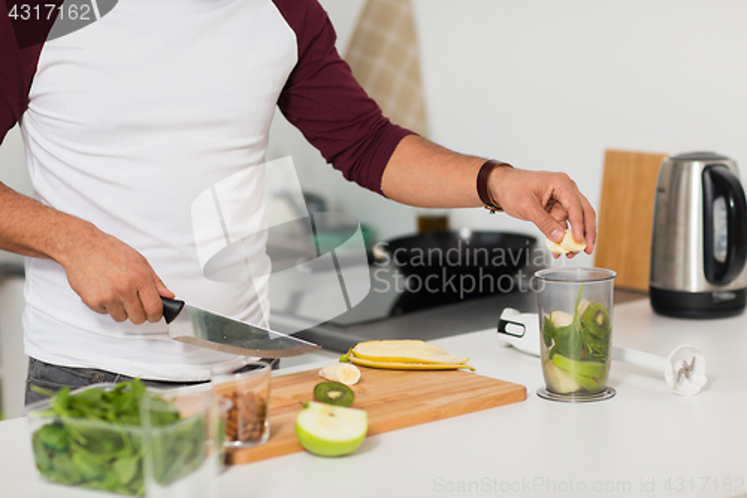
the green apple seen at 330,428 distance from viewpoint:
123 cm
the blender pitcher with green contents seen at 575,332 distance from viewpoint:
138 cm
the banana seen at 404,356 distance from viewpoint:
148 cm
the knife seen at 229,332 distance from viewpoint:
143 cm
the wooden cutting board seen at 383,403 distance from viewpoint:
136 cm
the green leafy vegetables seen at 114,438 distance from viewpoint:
109 cm
